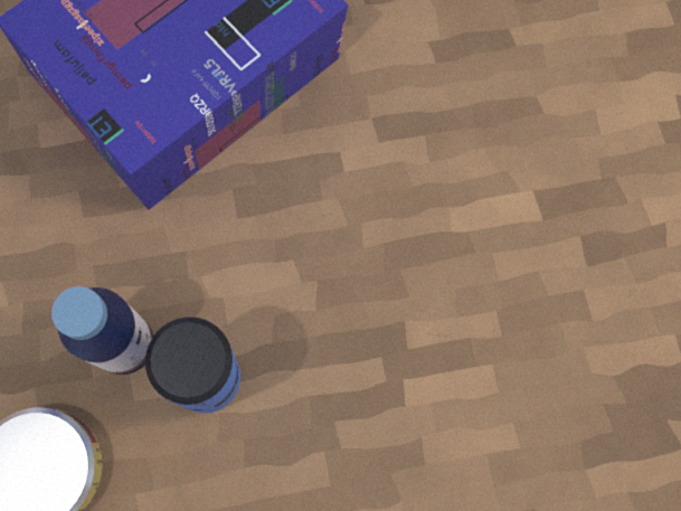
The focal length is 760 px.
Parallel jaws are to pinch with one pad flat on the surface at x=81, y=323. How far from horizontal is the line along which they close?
90°
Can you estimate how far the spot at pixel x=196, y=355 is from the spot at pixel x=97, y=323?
61 mm
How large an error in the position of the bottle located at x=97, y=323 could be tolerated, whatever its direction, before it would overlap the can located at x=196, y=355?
19 mm
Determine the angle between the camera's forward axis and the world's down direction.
15°
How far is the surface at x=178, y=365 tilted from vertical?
90°
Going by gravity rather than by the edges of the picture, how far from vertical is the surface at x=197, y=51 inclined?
90°
